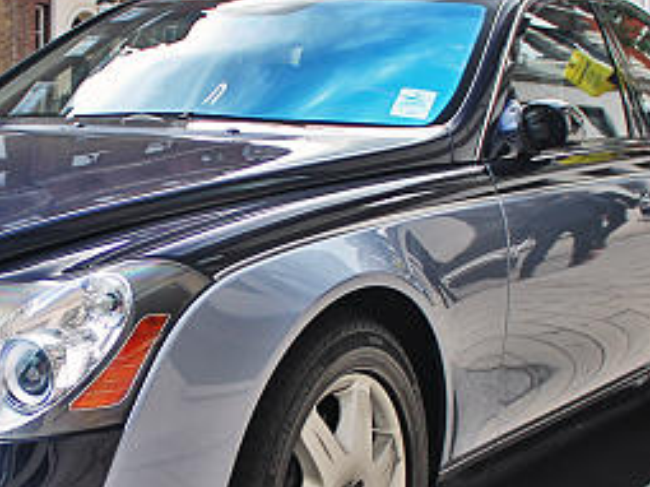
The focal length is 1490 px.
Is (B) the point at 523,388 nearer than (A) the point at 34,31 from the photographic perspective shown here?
Yes

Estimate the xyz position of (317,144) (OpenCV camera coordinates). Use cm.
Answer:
(-2, -23, 343)

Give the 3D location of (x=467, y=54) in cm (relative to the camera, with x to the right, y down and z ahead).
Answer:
(37, -49, 398)

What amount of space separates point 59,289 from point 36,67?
90.5 inches

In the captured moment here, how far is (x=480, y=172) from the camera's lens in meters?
3.71

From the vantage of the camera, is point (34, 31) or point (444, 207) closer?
point (444, 207)

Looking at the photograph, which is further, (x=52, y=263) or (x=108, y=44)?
(x=108, y=44)

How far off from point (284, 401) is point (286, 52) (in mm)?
1601

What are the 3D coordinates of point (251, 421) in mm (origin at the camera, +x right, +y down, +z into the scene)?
(-134, 324, 2696)

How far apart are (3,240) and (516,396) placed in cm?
155

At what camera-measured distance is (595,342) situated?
422 cm

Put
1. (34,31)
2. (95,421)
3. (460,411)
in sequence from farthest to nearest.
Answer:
(34,31) → (460,411) → (95,421)

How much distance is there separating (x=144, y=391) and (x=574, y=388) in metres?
1.92

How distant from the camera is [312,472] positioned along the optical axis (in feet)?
9.35

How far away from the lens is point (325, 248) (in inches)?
116

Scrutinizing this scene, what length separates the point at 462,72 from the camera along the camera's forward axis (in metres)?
3.92

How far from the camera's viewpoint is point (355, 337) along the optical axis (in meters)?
2.95

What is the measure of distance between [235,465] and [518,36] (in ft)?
6.35

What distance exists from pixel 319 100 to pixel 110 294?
4.90 feet

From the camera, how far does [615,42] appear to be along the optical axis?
508 centimetres

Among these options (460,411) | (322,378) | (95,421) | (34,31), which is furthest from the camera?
(34,31)

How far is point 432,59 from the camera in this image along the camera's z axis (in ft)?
13.1

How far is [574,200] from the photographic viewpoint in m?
4.13
